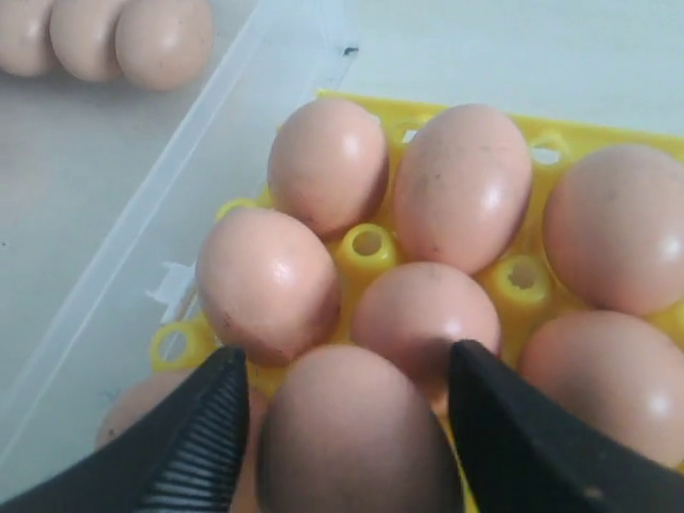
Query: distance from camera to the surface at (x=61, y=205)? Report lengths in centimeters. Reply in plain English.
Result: In this image, the depth of the surface at (x=61, y=205) is roughly 25.8 cm.
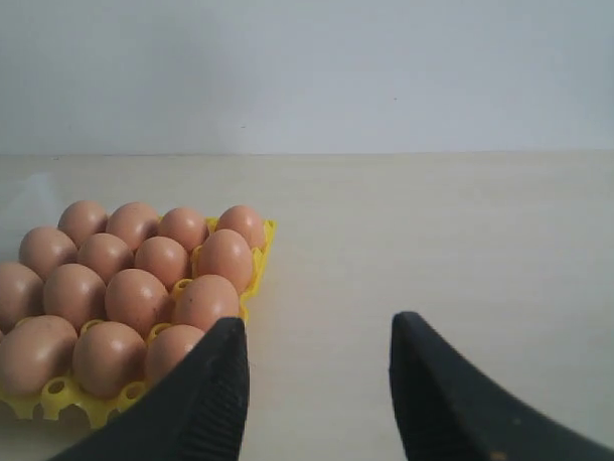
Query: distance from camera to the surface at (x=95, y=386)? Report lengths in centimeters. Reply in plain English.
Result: In this image, the depth of the surface at (x=95, y=386) is roughly 29.3 cm.
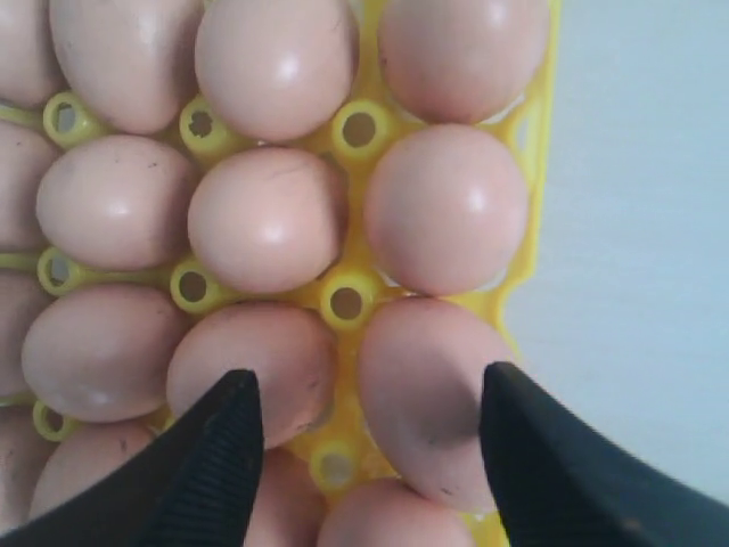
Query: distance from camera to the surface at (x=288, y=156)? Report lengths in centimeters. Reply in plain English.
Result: In this image, the depth of the surface at (x=288, y=156) is roughly 15.7 cm.
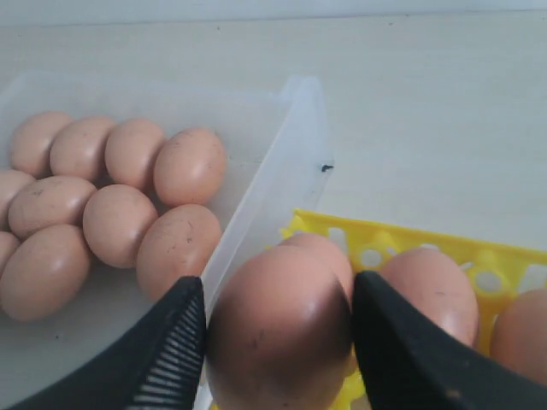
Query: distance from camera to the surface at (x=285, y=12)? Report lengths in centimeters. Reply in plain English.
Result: In this image, the depth of the surface at (x=285, y=12) is roughly 40.5 cm.
